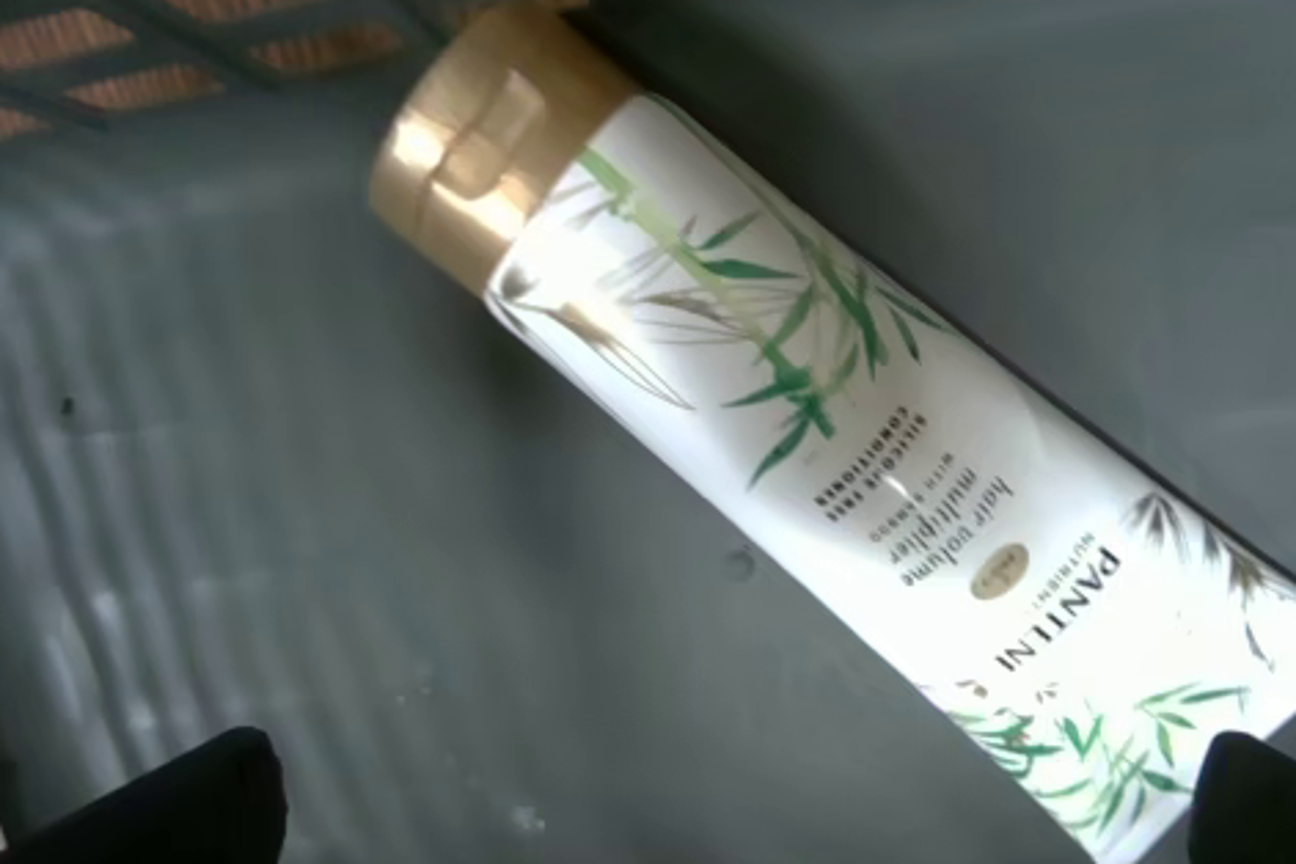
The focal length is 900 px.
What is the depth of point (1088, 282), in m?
0.187
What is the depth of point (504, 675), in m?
0.211
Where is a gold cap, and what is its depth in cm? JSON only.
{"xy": [515, 94], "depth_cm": 14.1}
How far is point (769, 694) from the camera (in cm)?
20.8
